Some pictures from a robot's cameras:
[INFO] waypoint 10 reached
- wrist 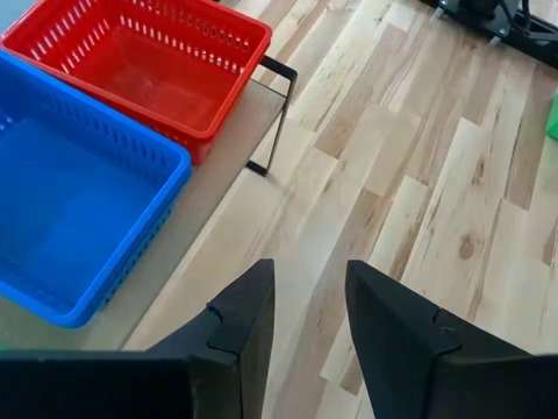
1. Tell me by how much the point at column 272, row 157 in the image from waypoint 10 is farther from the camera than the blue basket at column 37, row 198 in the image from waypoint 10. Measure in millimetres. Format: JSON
{"value_mm": 224}
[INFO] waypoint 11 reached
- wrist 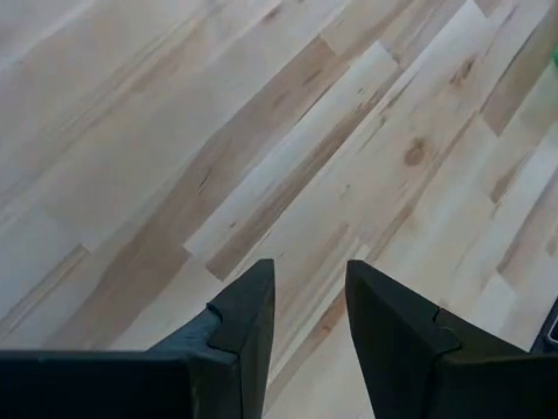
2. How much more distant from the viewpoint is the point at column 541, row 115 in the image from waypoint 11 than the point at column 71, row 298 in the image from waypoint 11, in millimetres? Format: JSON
{"value_mm": 181}
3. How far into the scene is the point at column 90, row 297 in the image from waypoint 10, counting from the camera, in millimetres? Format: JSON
{"value_mm": 183}
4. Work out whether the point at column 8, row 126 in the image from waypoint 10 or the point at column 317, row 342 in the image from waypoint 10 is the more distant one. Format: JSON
{"value": "point at column 317, row 342 in the image from waypoint 10"}
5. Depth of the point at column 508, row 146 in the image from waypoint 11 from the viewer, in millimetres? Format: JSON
{"value_mm": 432}
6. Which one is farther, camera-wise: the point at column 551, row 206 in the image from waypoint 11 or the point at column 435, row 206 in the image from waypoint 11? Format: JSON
{"value": "point at column 551, row 206 in the image from waypoint 11"}
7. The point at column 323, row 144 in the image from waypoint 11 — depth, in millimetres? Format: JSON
{"value_mm": 351}
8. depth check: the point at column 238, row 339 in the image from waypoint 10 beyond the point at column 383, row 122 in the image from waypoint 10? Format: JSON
{"value": false}
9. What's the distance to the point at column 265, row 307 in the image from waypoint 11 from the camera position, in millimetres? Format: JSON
{"value_mm": 80}
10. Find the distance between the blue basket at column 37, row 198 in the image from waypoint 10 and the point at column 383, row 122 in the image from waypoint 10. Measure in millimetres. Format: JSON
{"value_mm": 434}
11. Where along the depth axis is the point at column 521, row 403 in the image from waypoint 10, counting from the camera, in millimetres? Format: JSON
{"value_mm": 41}
